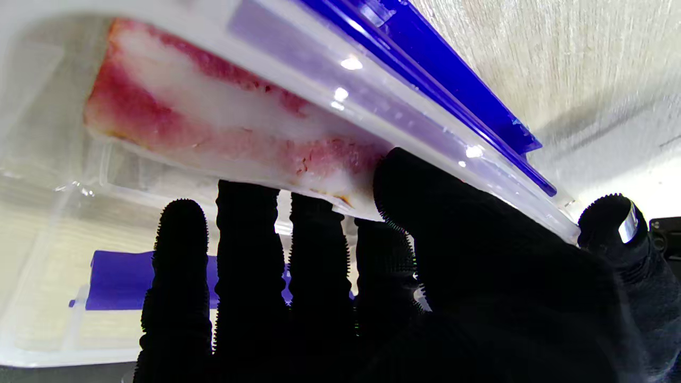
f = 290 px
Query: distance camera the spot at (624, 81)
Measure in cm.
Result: 16 cm
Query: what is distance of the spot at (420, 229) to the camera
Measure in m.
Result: 0.07 m
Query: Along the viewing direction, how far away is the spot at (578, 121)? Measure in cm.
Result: 18 cm
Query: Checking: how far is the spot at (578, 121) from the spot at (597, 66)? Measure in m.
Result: 0.04 m
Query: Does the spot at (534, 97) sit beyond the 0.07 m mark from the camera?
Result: yes
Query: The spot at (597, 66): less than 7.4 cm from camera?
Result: no
